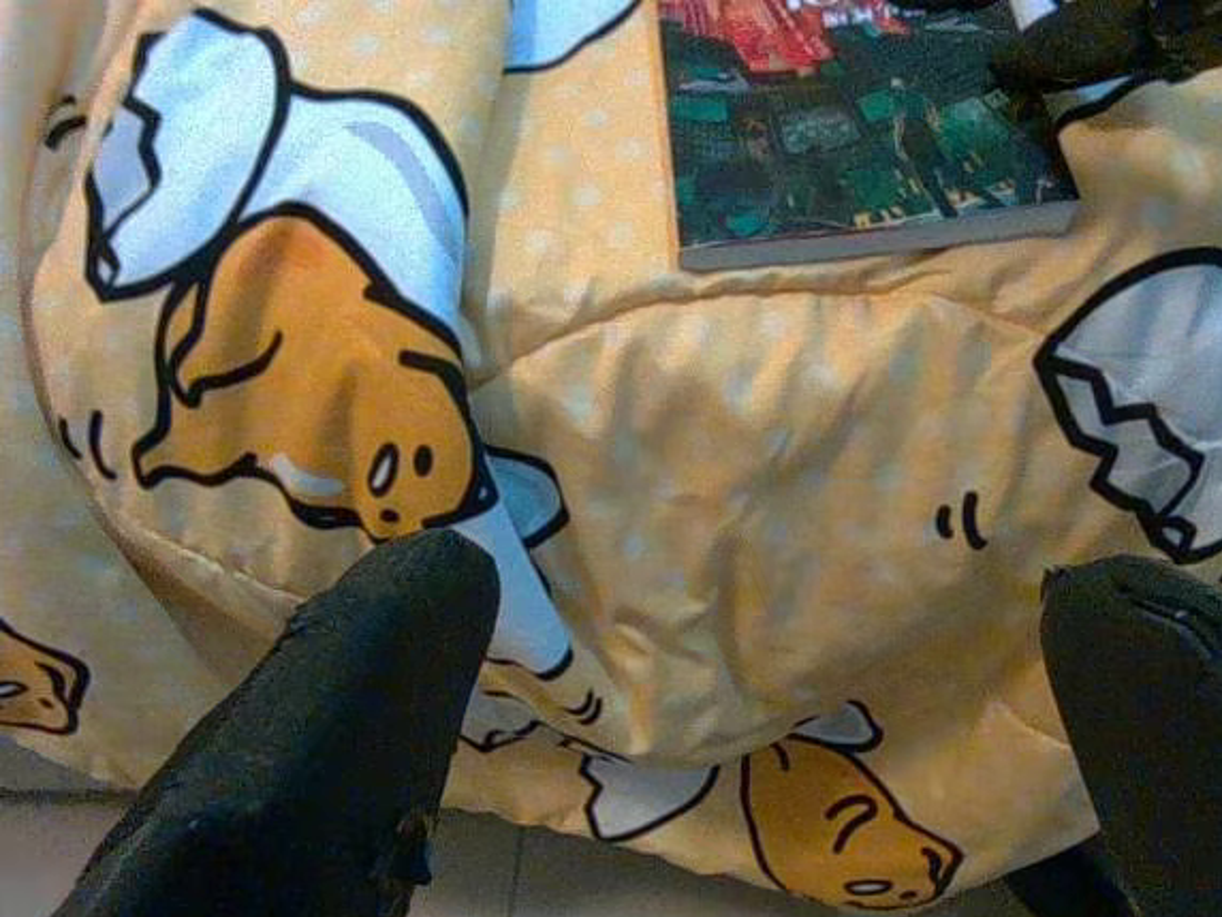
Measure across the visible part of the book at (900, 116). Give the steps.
True span ≈ 14.1 cm
Opposite edges: (672, 136), (1043, 104)
Span in pixels = √((1043 − 672)² + (136 − 104)²) = 372 px
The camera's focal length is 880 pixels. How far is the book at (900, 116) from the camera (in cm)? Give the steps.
Depth = focal length × true span ÷ span in pixels = 880 × 14.1 ÷ 372 = 33.4 cm
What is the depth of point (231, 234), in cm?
32.2
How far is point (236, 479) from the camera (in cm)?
35.4
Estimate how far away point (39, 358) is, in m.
0.344
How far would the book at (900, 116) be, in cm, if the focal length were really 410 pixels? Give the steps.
Depth = focal length × true span ÷ span in pixels = 410 × 14.1 ÷ 372 = 15.5 cm
